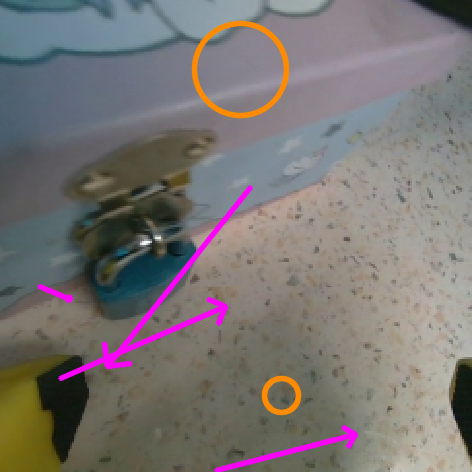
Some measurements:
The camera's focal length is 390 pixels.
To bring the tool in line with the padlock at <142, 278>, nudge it left.
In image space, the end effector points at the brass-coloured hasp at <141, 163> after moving up.
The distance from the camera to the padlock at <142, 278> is 8.7cm.
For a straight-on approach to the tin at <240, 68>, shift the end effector 0.4cm left and 6.9cm up.
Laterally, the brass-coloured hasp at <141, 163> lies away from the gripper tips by 1.8cm left.
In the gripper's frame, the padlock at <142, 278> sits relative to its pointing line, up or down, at 2.5cm up.
